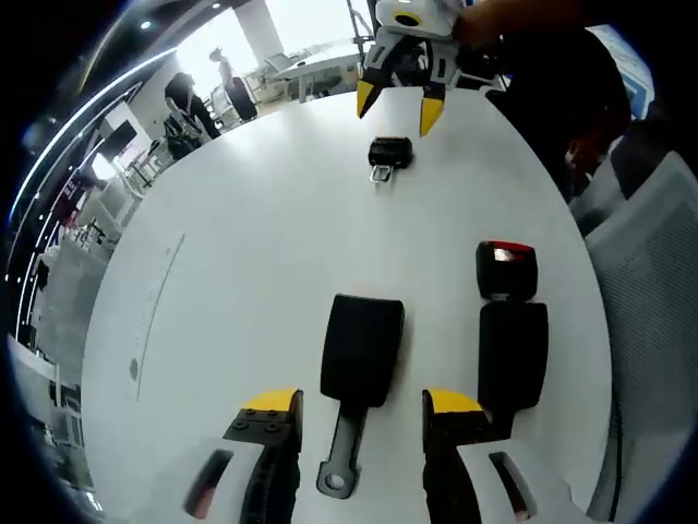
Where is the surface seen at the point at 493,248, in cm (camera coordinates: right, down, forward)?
(10.6, -2.4, 16.0)

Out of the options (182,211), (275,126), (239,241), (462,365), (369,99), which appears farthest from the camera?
(275,126)

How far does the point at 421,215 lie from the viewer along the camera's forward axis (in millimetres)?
224

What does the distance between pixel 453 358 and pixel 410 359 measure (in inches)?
1.29

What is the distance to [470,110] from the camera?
1.084 ft

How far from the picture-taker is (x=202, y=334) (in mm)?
213

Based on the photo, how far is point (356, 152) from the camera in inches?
11.88

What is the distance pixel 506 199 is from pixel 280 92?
4.368m

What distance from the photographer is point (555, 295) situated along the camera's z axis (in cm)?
15.6

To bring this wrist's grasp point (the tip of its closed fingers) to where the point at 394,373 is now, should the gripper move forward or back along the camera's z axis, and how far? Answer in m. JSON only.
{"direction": "forward", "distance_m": 0.047}

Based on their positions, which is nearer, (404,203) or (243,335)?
(243,335)

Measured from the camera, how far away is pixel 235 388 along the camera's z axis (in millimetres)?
178

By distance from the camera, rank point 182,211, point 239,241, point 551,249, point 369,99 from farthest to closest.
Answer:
point 182,211, point 239,241, point 369,99, point 551,249

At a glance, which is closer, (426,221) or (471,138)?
(426,221)

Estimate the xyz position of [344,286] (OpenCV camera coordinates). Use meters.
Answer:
(-0.013, 0.007, 0.205)

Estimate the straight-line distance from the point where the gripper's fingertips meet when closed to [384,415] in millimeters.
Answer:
56

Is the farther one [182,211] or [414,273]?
[182,211]

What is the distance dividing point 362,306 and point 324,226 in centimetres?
11.9

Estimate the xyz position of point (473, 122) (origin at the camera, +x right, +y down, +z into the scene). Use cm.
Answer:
(20.2, -27.4, 30.3)

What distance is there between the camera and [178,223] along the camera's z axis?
1.134ft

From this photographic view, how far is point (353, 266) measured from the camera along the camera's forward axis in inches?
8.34

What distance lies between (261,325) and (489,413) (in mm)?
208

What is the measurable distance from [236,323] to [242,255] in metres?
0.085

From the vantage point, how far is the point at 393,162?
9.76 inches

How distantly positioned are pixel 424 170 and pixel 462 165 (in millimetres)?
54

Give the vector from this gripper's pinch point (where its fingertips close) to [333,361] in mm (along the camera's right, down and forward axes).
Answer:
(-21, -2, 33)

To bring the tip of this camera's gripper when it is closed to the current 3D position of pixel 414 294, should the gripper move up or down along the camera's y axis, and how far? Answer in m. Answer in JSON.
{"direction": "up", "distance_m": 0.045}
